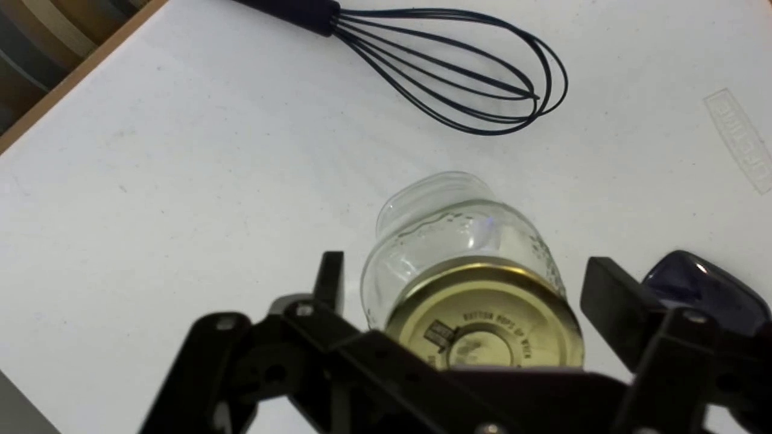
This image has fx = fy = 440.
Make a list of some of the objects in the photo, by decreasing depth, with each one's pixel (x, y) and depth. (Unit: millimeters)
1. dark blue plastic object: [681, 278]; 298 mm
2. black whisk: [462, 99]; 294 mm
3. glass jar: [453, 273]; 141 mm

